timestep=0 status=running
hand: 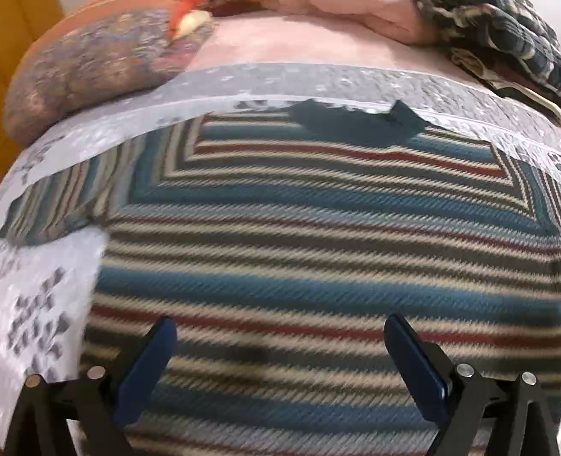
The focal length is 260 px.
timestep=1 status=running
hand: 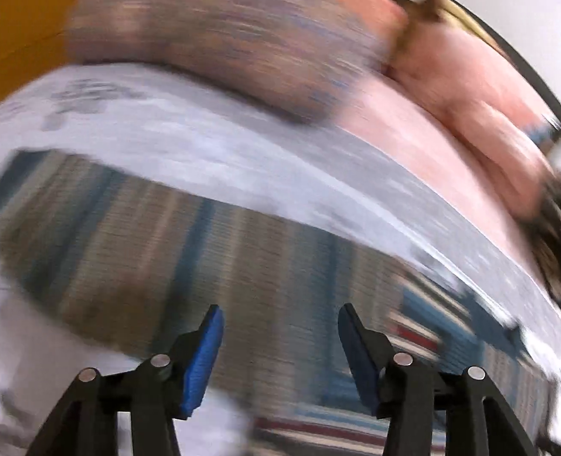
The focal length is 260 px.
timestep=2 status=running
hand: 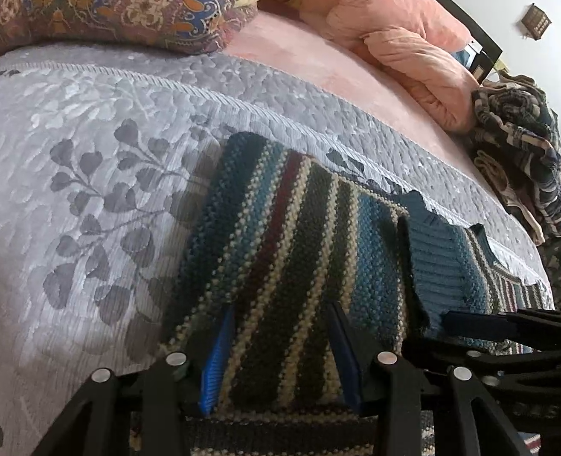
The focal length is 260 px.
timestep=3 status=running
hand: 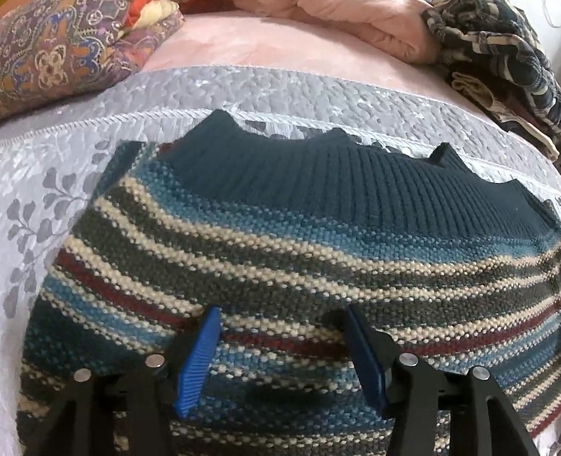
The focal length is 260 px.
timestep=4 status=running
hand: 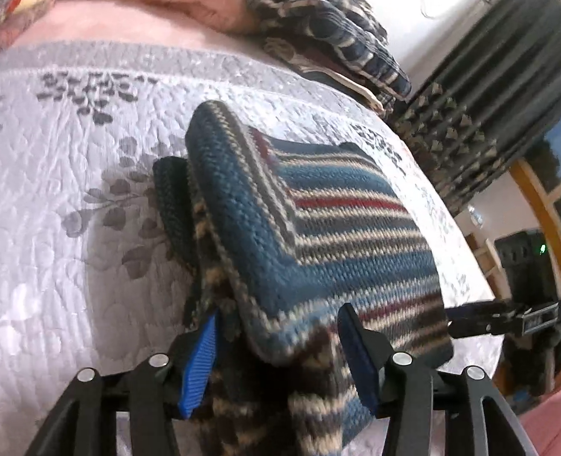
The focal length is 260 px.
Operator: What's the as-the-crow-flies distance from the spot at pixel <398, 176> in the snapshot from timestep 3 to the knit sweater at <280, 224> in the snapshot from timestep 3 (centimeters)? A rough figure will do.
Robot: 10 centimeters
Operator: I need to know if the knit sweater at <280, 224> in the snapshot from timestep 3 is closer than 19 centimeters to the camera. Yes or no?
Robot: yes
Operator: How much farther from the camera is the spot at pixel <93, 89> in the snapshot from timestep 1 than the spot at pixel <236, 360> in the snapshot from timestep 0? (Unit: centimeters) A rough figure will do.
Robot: 11 centimeters
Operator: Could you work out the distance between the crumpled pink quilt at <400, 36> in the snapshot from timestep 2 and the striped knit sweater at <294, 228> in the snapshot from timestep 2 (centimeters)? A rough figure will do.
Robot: 72 centimeters
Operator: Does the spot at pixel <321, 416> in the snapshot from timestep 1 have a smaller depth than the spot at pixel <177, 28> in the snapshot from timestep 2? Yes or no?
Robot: yes
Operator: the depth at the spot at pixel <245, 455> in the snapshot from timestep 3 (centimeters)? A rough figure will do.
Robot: 8 centimeters
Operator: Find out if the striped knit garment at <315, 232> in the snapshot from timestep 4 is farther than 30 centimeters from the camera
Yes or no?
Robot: no
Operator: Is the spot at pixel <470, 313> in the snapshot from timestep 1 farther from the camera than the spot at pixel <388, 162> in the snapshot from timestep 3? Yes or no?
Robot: yes
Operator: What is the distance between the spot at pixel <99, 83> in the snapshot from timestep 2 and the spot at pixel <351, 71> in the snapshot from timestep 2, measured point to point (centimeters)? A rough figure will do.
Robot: 52 centimeters
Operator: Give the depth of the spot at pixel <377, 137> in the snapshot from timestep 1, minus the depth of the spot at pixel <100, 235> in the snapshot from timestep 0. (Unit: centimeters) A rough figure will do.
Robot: 17 centimeters
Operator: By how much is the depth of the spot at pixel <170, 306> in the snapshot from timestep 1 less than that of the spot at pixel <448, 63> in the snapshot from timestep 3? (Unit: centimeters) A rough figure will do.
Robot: 30 centimeters
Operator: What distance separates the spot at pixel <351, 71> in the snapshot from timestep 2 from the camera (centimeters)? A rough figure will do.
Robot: 52 centimeters
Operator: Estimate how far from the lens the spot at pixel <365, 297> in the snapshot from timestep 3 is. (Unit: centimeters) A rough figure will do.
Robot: 12 centimeters
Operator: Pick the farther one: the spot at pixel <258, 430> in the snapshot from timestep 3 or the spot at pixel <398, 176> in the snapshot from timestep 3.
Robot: the spot at pixel <398, 176> in the snapshot from timestep 3
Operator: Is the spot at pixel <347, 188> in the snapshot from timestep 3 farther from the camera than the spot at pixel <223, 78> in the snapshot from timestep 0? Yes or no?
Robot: no
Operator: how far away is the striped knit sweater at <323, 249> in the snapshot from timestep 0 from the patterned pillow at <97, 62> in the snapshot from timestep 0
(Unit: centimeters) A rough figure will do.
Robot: 55 centimeters
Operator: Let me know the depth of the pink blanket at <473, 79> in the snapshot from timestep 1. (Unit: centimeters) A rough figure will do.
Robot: 51 centimeters
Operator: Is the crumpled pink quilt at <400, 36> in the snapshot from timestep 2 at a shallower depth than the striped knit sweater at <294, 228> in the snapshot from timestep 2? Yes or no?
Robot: no
